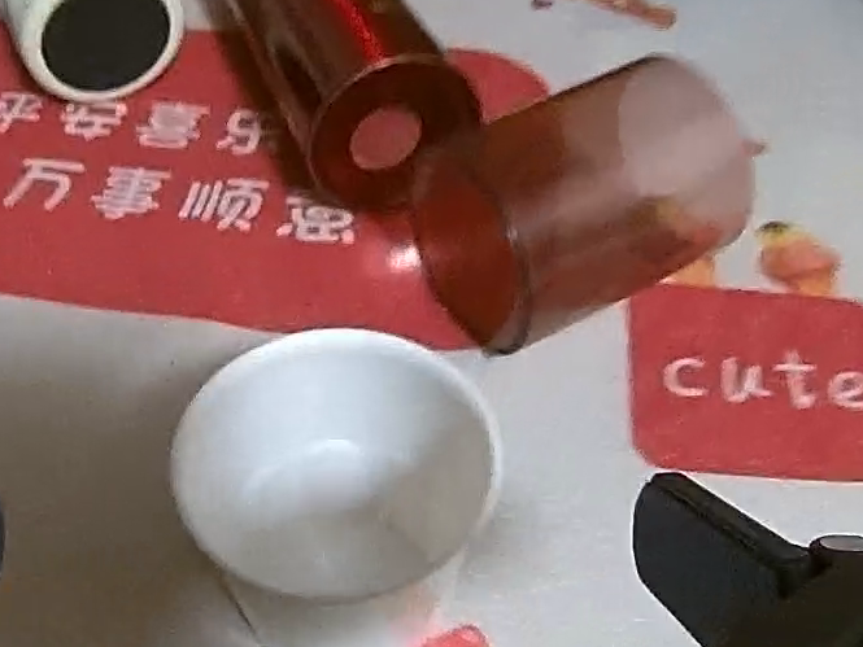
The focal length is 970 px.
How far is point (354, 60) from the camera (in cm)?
32.1
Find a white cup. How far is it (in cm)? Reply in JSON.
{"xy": [339, 462], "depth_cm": 22.3}
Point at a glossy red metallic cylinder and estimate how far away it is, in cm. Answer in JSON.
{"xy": [361, 88], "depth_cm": 31.6}
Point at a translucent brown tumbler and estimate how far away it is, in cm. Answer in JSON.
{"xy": [592, 193], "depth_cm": 26.7}
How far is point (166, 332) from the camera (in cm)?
30.6
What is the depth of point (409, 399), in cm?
21.4
